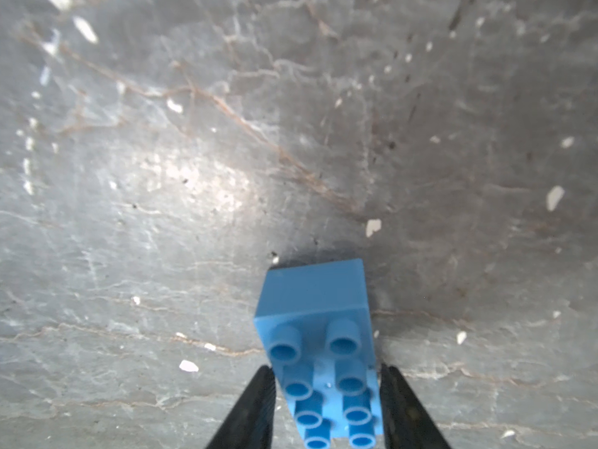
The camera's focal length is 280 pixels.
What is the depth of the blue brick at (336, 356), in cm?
8.2
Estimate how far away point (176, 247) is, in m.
0.09
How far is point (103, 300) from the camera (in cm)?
10.0
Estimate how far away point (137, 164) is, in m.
0.07
